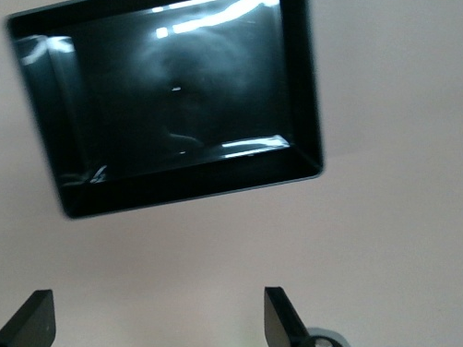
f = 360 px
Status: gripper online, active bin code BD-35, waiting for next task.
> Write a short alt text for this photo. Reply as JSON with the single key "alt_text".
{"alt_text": "A shiny black tray on a plain pale surface, with two dark gripper fingers at the bottom edge"}
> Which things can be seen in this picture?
Black tray, two gripper fingers, pale surface
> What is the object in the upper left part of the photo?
It is a glossy black rectangular tray with raised sides.
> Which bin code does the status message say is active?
The active bin code is BD-35.
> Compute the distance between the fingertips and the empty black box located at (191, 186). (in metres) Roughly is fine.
0.31
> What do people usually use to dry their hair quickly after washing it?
A hair dryer
